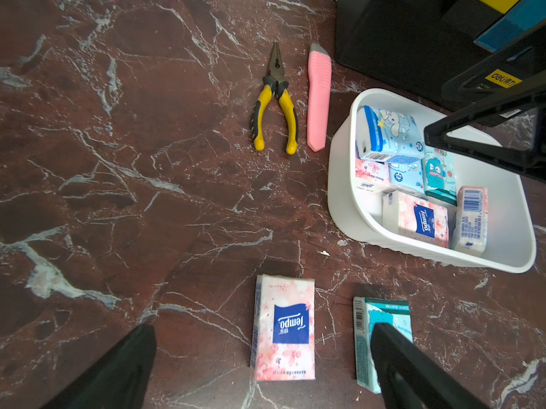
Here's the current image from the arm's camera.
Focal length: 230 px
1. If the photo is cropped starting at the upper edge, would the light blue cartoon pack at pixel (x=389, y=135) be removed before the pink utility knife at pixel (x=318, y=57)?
No
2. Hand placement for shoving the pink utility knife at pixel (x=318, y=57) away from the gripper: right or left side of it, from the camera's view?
Left
